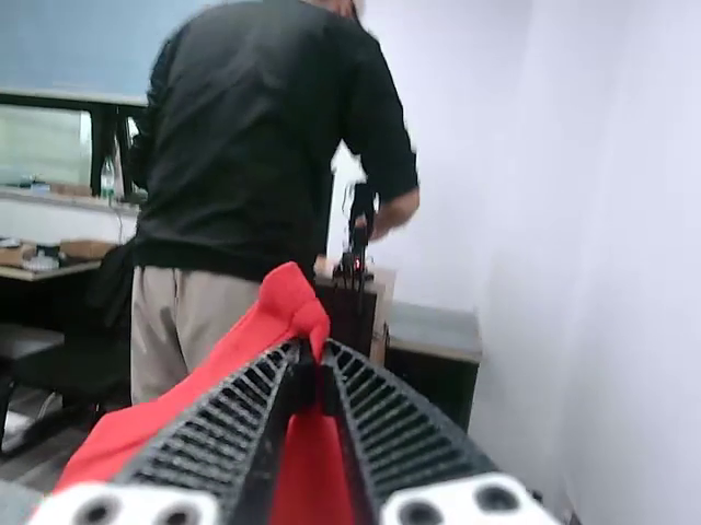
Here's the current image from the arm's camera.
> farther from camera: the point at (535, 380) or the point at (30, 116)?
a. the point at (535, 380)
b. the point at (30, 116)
b
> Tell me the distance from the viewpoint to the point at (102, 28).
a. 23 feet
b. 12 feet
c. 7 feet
c
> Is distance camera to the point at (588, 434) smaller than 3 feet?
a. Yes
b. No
b
